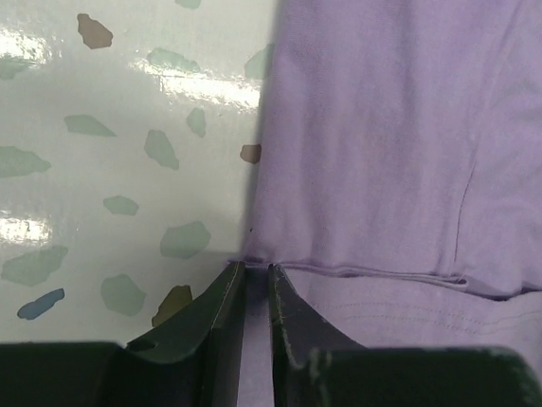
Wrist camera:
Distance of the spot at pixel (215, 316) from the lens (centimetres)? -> The depth is 9.0 centimetres.
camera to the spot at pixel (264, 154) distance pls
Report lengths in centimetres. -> Its depth is about 14.6 centimetres.
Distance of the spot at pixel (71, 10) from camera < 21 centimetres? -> yes
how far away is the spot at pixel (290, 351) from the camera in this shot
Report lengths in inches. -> 2.6 inches.
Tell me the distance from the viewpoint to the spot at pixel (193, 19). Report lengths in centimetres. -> Looks like 12.6 centimetres.
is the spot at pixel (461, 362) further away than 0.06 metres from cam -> no
